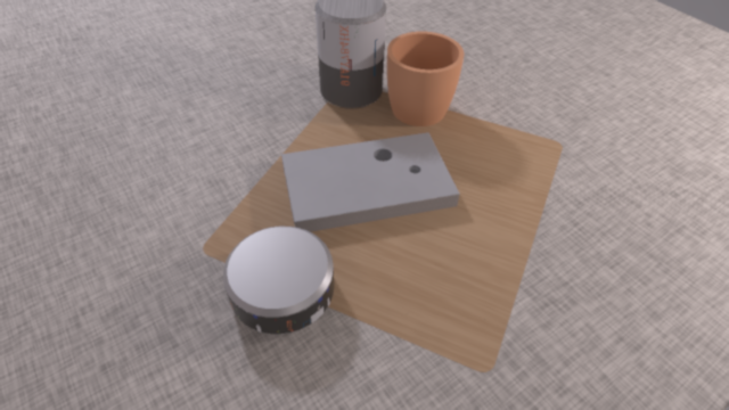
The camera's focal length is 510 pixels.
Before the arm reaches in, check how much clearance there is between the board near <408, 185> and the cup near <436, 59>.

about 2.6 centimetres

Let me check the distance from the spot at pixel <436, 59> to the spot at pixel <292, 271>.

about 31.0 centimetres

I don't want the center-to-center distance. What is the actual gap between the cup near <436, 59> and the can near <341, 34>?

about 0.8 centimetres

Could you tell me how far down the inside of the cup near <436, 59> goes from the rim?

about 7.2 centimetres

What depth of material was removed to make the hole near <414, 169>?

about 0.6 centimetres

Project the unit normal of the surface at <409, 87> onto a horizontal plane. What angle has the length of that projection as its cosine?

about 3°

